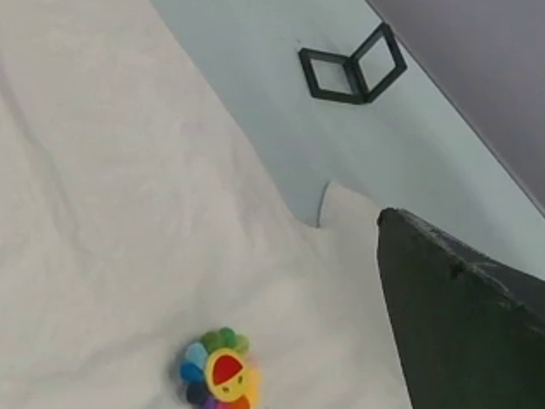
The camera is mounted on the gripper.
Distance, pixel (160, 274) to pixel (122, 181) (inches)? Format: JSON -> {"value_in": 3.6}
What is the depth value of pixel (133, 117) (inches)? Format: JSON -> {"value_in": 24.4}
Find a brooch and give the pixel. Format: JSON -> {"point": [220, 378]}
